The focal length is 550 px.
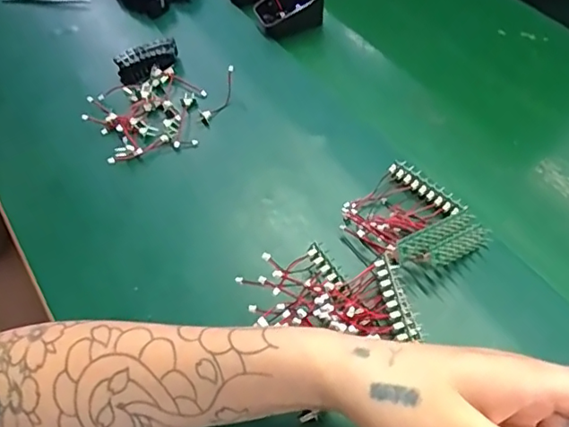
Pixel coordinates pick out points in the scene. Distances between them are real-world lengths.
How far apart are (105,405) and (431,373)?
0.169 m

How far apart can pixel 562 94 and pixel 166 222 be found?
40.0cm

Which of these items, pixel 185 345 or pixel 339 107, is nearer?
pixel 185 345

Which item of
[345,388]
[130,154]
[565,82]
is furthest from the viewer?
[565,82]

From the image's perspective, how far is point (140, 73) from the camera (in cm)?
53.7

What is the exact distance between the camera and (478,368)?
0.782 feet

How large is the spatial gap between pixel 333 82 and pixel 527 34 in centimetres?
21.3

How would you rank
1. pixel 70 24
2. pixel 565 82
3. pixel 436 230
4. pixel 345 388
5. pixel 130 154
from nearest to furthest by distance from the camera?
pixel 345 388, pixel 436 230, pixel 130 154, pixel 565 82, pixel 70 24

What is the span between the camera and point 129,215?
45.9 centimetres

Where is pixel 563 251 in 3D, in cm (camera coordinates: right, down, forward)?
(20.4, 2.8, 40.4)

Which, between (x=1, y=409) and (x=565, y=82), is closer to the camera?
(x=1, y=409)

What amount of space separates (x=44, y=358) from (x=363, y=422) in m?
0.173

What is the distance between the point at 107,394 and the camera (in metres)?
0.290

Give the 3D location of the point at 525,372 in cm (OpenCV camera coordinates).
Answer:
(10.2, 6.8, 23.4)

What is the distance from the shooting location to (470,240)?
0.389 meters

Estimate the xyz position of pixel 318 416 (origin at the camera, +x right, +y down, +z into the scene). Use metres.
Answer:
(0.021, 0.123, 0.334)

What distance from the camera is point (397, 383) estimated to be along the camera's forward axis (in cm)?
24.1

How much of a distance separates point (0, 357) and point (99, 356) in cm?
5.7

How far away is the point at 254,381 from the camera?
10.75 inches

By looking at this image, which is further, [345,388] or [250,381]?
[250,381]

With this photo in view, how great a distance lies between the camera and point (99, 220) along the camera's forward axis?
461mm

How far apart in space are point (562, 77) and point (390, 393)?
43.7 cm

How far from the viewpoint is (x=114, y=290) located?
0.442m
